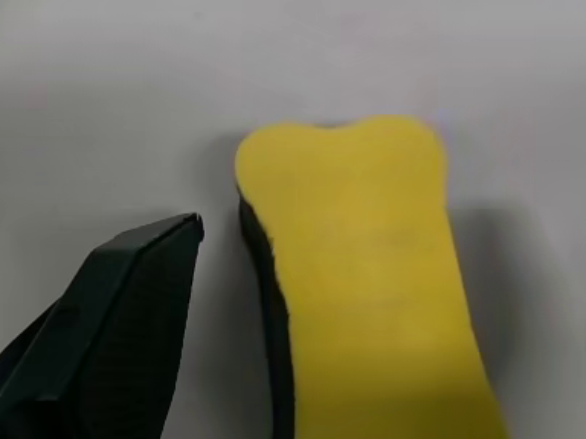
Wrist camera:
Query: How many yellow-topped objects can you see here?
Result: There is one yellow-topped object.
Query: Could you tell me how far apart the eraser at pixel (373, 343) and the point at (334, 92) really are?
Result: approx. 0.062 m
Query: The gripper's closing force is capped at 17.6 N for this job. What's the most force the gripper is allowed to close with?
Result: The closing force is capped at 17.6 N.
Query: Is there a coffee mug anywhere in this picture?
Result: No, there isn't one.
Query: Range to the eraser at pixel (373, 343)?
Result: approx. 0.098 m
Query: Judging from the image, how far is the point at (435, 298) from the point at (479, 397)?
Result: approx. 0.017 m
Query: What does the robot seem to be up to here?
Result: Reaching for an object
